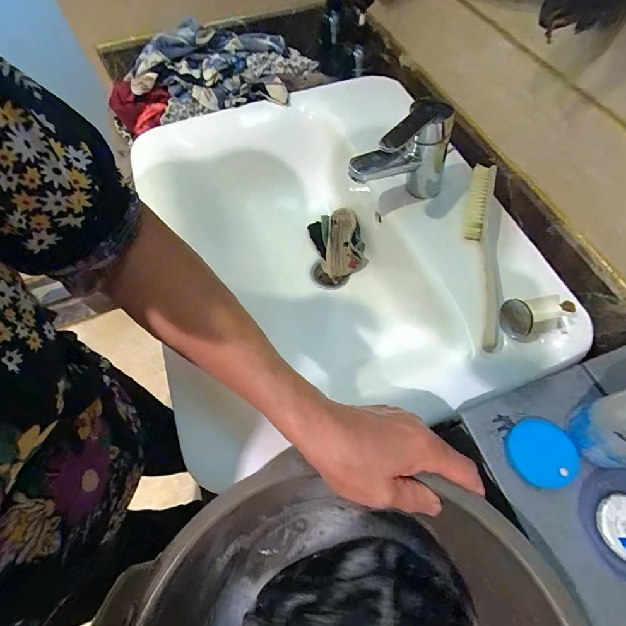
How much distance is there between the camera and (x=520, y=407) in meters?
0.297

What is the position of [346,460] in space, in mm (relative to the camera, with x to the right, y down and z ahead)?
(21, 93, 224)

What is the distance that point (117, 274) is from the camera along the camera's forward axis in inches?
9.82

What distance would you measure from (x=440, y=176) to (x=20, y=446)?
492mm

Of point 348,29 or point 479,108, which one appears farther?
point 348,29

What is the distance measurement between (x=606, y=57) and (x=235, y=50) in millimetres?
493

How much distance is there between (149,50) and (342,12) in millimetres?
366

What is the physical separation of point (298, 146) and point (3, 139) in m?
0.465

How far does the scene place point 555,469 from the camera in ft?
0.885

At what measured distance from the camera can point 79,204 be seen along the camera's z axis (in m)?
0.221

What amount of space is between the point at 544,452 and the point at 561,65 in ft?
1.426

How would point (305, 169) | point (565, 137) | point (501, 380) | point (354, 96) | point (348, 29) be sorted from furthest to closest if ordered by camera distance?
point (348, 29)
point (305, 169)
point (354, 96)
point (565, 137)
point (501, 380)

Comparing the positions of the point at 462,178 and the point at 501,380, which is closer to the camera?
the point at 501,380

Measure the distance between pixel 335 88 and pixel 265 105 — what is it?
0.114 m

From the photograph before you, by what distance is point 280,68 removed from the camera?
576 mm

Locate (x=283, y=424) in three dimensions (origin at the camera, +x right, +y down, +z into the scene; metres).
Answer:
(-0.020, 0.074, 0.239)

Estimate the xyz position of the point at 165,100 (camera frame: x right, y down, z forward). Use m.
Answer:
(-0.245, -0.353, 0.593)

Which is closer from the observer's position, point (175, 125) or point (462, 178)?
point (462, 178)

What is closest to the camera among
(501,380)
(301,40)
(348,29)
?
(501,380)

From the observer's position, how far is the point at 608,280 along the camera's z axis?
40.2 cm

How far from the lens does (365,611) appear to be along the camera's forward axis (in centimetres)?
25.5

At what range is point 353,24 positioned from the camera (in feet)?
2.155

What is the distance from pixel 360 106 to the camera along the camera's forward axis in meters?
0.541
